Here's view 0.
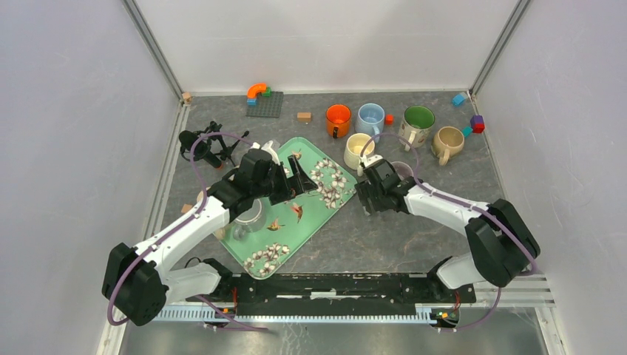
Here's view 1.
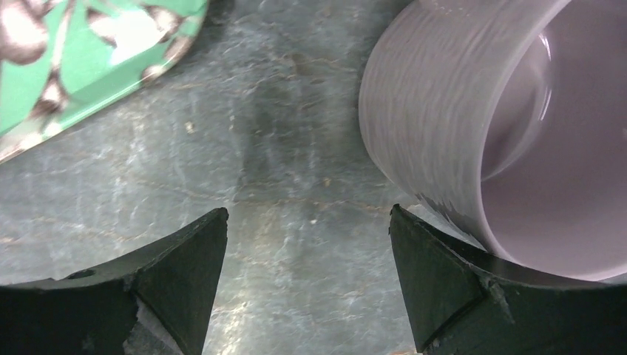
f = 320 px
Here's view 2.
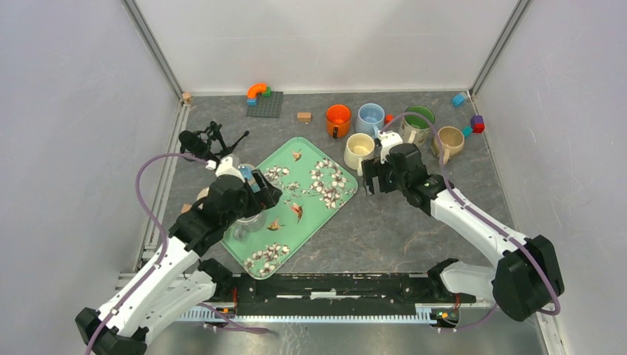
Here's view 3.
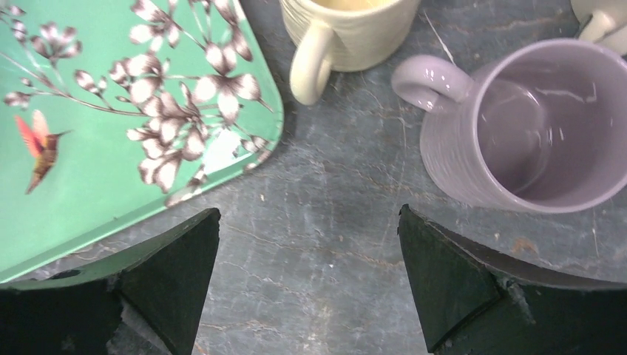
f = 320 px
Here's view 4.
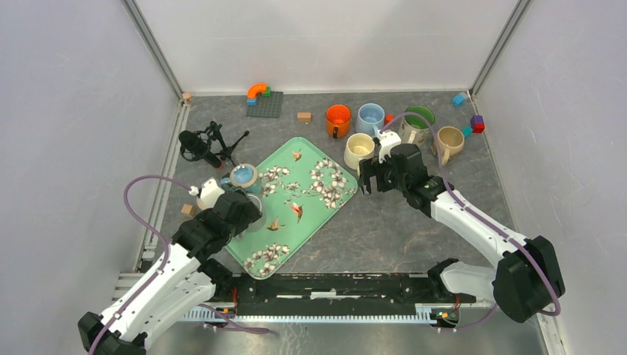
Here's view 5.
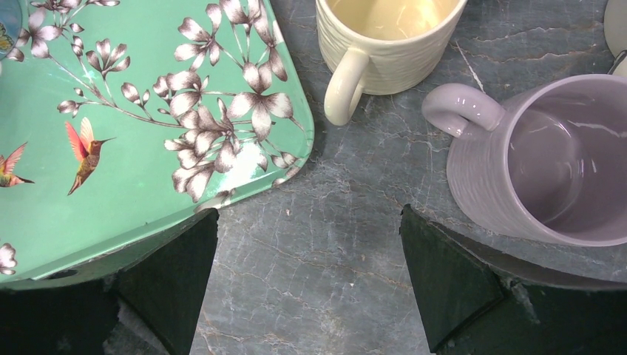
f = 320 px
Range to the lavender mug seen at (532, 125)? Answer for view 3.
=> The depth is 24.7 cm.
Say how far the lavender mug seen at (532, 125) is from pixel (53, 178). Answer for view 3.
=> Straight line: 39.9 cm.
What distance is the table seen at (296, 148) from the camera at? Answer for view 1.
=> Estimated at 15.9 cm.
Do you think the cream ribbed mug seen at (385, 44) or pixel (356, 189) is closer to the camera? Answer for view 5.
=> Closer: the cream ribbed mug seen at (385, 44)
